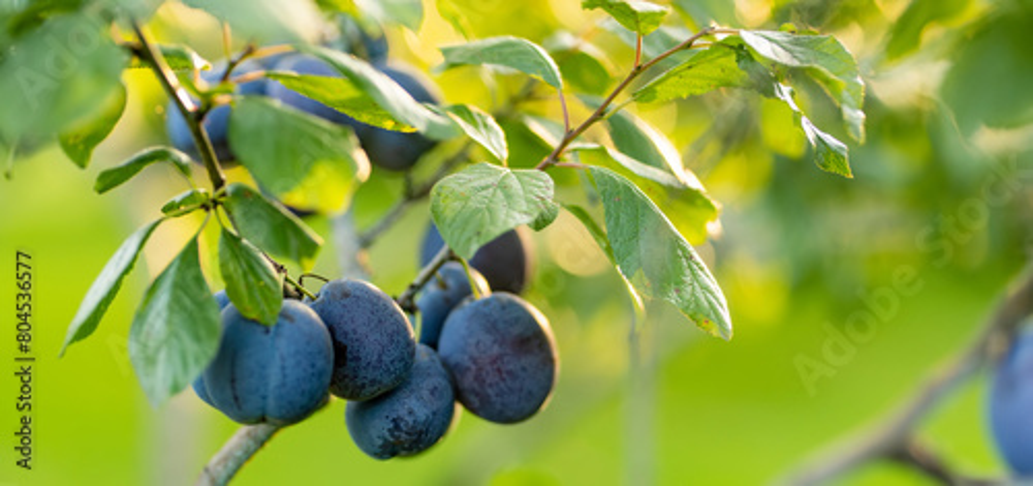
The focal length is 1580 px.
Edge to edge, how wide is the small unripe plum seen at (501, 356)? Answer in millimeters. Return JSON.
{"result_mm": 37}

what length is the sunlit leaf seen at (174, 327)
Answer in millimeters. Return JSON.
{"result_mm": 47}

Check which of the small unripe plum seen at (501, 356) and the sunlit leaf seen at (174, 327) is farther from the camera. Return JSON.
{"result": "small unripe plum"}

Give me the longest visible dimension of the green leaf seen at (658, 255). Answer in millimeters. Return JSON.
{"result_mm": 65}

